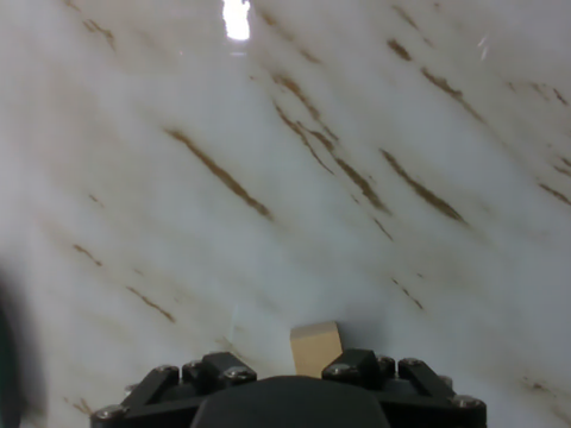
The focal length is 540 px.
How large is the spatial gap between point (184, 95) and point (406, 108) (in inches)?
5.67

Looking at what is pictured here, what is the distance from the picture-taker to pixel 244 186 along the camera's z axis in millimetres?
350

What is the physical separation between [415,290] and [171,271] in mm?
159

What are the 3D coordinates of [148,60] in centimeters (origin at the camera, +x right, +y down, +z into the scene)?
(-8.9, -10.0, 35.1)

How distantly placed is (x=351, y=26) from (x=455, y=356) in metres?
0.224

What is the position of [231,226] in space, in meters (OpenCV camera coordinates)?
(-0.035, 0.008, 0.351)

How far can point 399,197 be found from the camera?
34.7 centimetres

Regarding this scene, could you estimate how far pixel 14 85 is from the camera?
355mm

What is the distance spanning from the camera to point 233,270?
0.351 metres

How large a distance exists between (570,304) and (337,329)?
0.503 feet

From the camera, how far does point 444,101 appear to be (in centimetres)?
34.5

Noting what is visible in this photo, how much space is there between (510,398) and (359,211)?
0.509 feet

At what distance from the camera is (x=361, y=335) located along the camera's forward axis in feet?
1.144

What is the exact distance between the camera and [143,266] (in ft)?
1.158

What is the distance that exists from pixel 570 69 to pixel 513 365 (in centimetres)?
19.4

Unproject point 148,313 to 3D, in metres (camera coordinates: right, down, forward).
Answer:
(-0.089, 0.065, 0.353)

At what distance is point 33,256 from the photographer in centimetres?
35.5

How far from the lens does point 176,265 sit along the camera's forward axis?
0.352 metres
